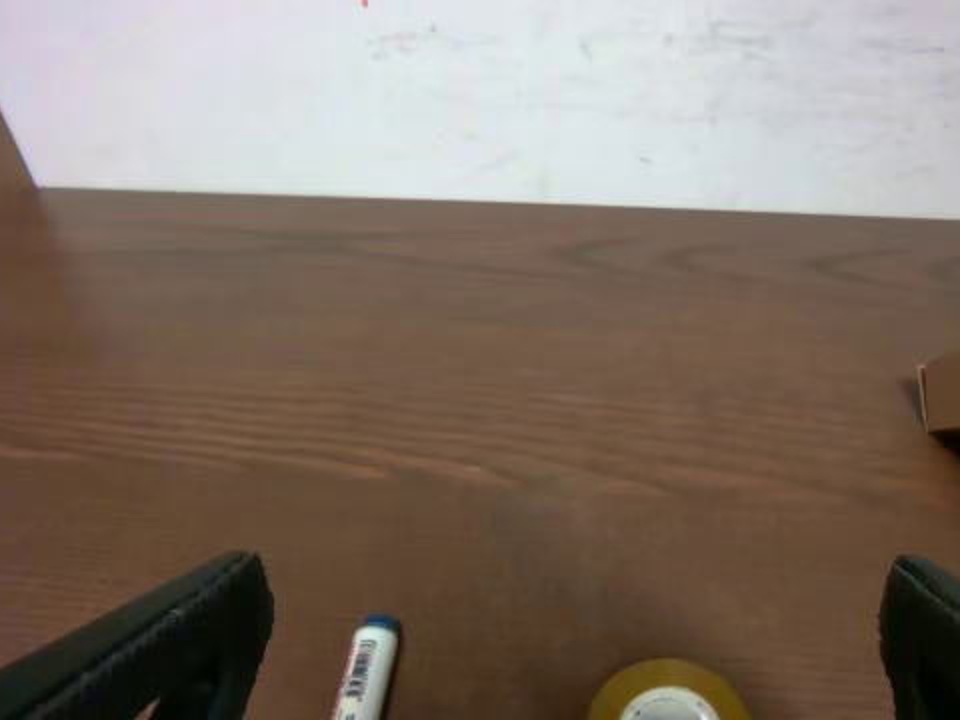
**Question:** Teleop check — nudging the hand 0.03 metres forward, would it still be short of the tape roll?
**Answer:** Yep

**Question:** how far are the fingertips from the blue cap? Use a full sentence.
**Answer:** The Euclidean distance from the gripper fingertips to the blue cap is 0.172 metres.

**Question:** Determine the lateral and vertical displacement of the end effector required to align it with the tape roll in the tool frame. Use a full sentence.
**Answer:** The lateral and vertical move bringing the gripper in line with the tape roll is 0.035 metres to the right and 0.119 metres down.

